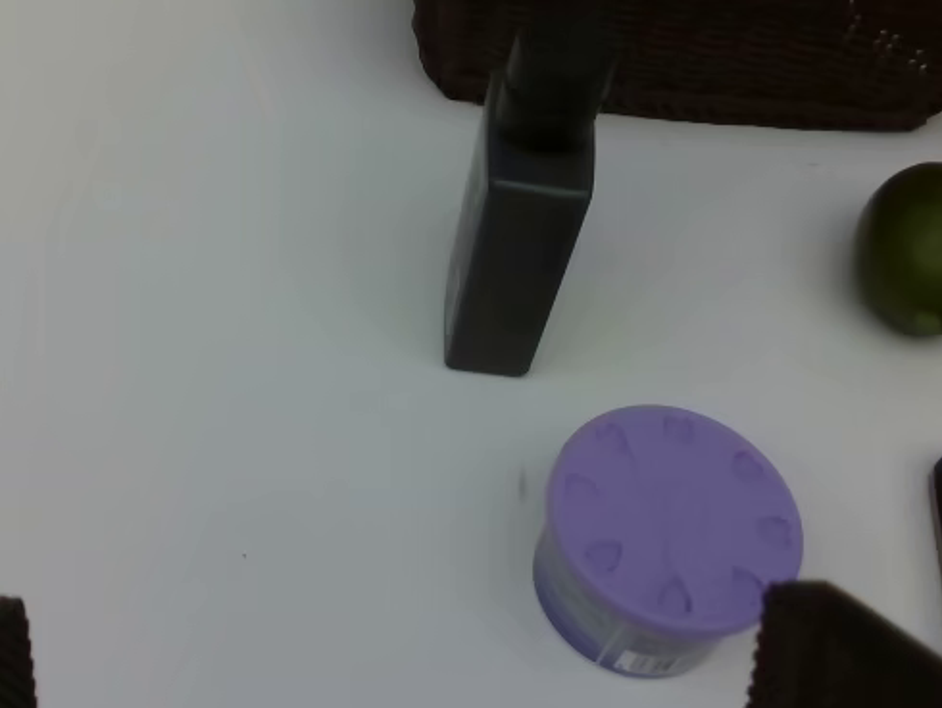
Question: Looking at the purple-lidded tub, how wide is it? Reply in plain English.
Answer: For the purple-lidded tub, the width is 3.3 in.

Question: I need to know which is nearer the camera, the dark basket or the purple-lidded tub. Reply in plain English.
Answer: Between the dark basket and the purple-lidded tub, the one that comes first in depth is the purple-lidded tub.

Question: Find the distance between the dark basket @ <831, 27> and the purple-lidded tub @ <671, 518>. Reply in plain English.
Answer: From the dark basket @ <831, 27> to the purple-lidded tub @ <671, 518> it is 9.2 in.

